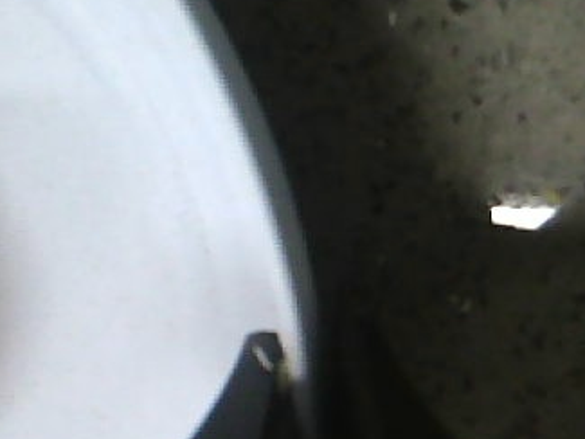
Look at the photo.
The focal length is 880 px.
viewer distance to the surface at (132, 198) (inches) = 5.6
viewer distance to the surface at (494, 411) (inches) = 5.2
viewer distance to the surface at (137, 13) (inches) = 5.0
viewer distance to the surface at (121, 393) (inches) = 6.0
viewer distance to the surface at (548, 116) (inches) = 4.7
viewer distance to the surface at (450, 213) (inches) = 5.1
